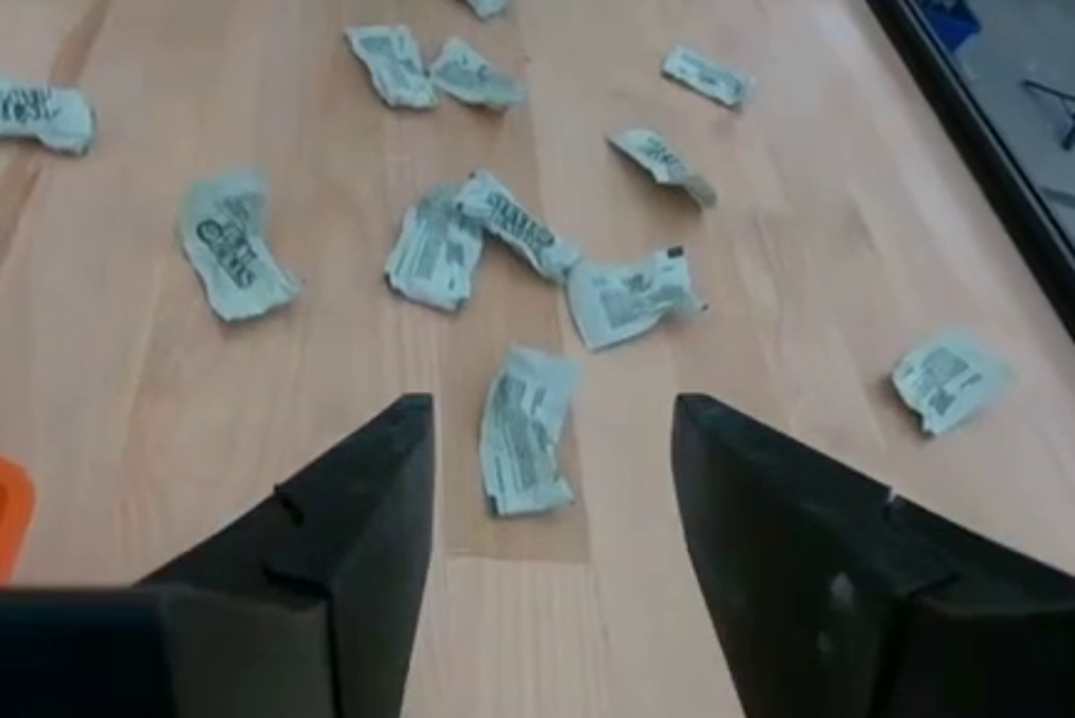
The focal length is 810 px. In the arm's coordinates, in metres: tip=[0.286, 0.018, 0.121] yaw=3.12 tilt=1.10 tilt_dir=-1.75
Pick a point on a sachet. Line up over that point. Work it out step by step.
Sachet: pixel (527, 433)
Where the gripper would land: (358, 685)
Offset right in the image ~ 0.045 m
Offset up in the image ~ 0.077 m
Image right, in the arm's axes = (cos(yaw), sin(yaw)) = (cos(3.12), sin(3.12)) = (-1.000, 0.022)
Image up, in the arm's axes = (-sin(yaw), cos(yaw)) = (-0.022, -1.000)
Move = offset right * image right + offset up * image up = 0.045 * (-1.000, 0.022) + 0.077 * (-0.022, -1.000) = (-0.047, -0.076) m
Goal = tip + move = (0.286, 0.018) + (-0.047, -0.076) = (0.239, -0.058) m
Distance to move = sqrt((-0.047)**2 + (-0.076)**2) = 0.089 m
Lined up before moving (within 0.02 m)? 0.089 >= 0.02, so no
